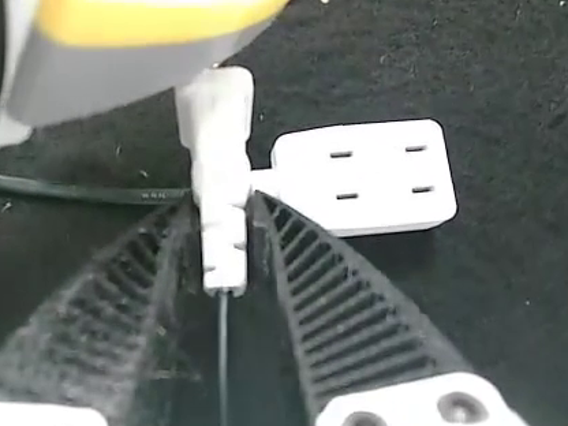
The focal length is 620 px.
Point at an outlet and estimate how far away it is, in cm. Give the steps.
Position in the image: (366, 179)
Endpoints: (267, 188), (449, 171)
Size in pixels = sqrt((449 - 267)^2 + (188 - 171)^2) = 183 px
Real size: about 5.1 cm
Depth = focal length * real size / size in pixels = 620 * 5.1 / 183 = 17.3 cm
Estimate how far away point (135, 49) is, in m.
0.09
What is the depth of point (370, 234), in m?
0.18
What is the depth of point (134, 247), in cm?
10.9
